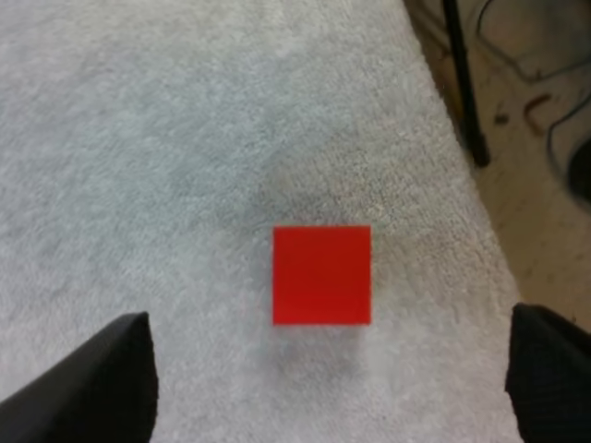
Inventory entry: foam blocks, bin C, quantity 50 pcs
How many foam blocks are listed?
The entry lists 50 pcs of foam blocks.
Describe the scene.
A bright red square block sits on a grey, carpet-like surface between two dark gripper fingers. At the upper right, beyond the edge of the surface, there is a black pole and some dark cables on a brownish floor.
Give me the range from the camera to point [575, 209]. Measure in inches. Leave out the unit.
39.1
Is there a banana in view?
No, there is no banana in view.
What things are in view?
Red block, grey carpet-like surface, black pole, cables, dark gripper fingers.
